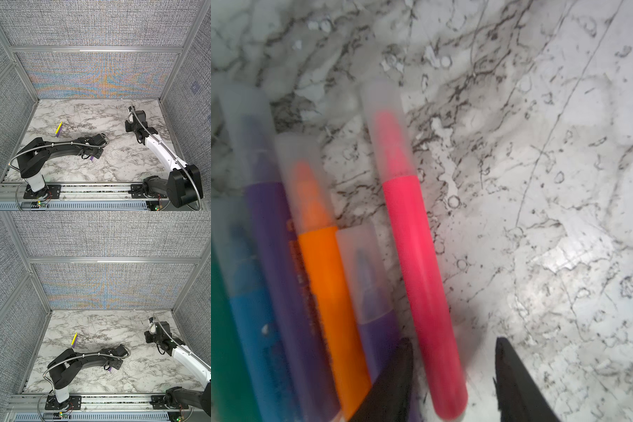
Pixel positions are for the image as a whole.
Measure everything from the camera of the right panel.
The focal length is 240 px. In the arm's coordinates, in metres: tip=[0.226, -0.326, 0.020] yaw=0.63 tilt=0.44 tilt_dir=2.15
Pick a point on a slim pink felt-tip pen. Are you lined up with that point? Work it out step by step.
Slim pink felt-tip pen: at (420, 274)
Where the gripper would land: (451, 347)
Gap right in the picture: about -0.012 m
Gap up in the picture: about 0.029 m
Picture right, in the arm's axes = (cos(yaw), sin(yaw)) = (cos(0.63), sin(0.63)) = (0.808, 0.589)
Picture up, in the arm's axes = (-sin(yaw), cos(yaw)) = (-0.589, 0.808)
Move = gap right * picture right + gap up * picture up = -0.012 * (0.808, 0.589) + 0.029 * (-0.589, 0.808) = (-0.027, 0.016) m
Target = tip + move = (0.226, -0.326) + (-0.027, 0.016) = (0.199, -0.310) m
Distance to move = sqrt((-0.027)^2 + 0.016^2) = 0.031 m
Lined up (within 0.02 m)? 0.031 >= 0.02, so no
